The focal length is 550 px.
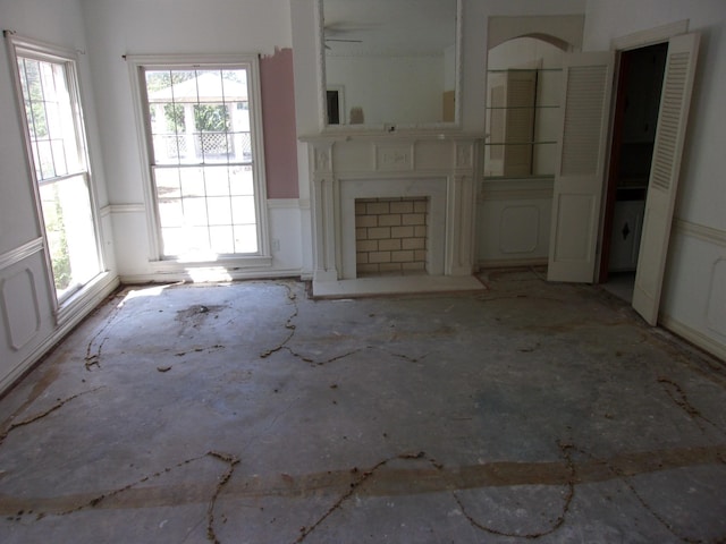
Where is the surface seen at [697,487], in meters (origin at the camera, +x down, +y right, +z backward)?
(0.97, 1.50, -2.46)

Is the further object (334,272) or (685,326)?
(334,272)

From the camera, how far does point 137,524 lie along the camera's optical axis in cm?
231

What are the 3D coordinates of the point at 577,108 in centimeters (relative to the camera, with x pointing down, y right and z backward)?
(-147, 192, -490)

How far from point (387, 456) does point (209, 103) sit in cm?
394

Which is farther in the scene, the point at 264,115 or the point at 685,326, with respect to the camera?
the point at 264,115

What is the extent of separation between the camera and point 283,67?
5191 millimetres

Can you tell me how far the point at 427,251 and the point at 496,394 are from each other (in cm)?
260

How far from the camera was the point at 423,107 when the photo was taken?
17.0 ft

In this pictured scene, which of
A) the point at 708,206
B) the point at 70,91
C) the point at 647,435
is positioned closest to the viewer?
the point at 647,435

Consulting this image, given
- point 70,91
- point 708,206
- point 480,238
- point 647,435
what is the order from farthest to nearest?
point 480,238
point 70,91
point 708,206
point 647,435

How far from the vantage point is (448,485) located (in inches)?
98.5

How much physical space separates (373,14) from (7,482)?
14.7 ft

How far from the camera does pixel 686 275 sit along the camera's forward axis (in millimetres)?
3973

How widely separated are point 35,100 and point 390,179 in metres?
3.02

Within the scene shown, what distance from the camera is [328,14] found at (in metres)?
4.92

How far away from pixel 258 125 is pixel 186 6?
121cm

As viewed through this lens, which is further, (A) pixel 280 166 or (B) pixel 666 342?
(A) pixel 280 166

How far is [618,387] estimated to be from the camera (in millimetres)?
3342

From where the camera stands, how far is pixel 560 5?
519cm

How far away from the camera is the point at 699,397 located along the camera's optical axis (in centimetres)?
321

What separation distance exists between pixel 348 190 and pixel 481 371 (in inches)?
94.8

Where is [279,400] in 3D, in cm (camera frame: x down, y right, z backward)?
(77, -50, -327)
